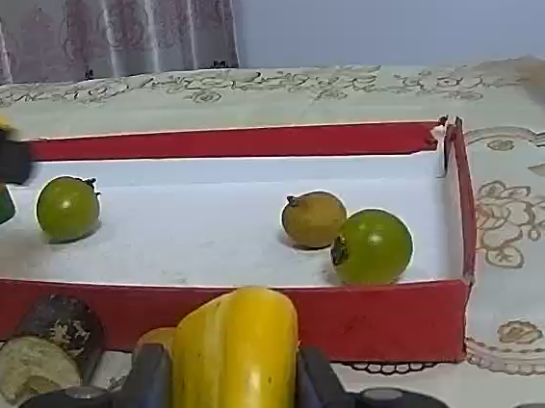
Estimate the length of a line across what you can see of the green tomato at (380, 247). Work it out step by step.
Actual size ≈ 3.6 cm
Endpoints: (330, 247), (413, 247)
Apparent size = 413 - 330 = 83 px
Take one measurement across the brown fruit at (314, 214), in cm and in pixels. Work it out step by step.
Actual size ≈ 2.9 cm
Endpoints: (314, 191), (314, 250)
Apparent size = 250 - 191 = 59 px
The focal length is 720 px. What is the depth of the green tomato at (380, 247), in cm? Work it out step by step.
Distance from the camera = focal length × actual size / apparent size = 720 × 3.6 / 83 = 31.2 cm
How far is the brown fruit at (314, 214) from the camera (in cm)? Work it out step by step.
Distance from the camera = focal length × actual size / apparent size = 720 × 2.9 / 59 = 35.4 cm
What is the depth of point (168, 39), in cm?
148.8
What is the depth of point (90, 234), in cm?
40.2
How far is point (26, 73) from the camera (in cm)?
122.0
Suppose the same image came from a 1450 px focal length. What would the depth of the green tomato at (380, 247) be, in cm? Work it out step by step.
Distance from the camera = focal length × actual size / apparent size = 1450 × 3.6 / 83 = 62.9 cm
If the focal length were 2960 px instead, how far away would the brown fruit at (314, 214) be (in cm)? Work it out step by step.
Distance from the camera = focal length × actual size / apparent size = 2960 × 2.9 / 59 = 145.5 cm
